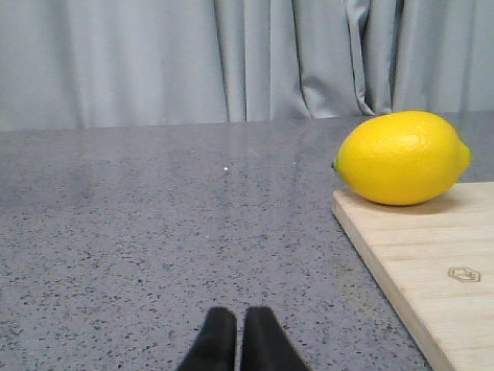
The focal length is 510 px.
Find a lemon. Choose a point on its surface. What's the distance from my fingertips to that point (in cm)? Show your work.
Where the fingertips would meet: at (239, 343), depth ≈ 11.6 cm
Lemon: at (405, 156), depth ≈ 33.9 cm
Forward = object depth - fingertip depth = 33.9 - 11.6 = 22.3 cm
Right of the fingertips ≈ 10.9 cm
Down from the fingertips ≈ -6.0 cm
Total distance = √(forward² + right² + down²) = √(22.3² + 10.9² + (-6.0)²) = 25.5 cm
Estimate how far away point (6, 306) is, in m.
0.299
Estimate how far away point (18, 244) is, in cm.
37.3
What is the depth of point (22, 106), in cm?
67.1
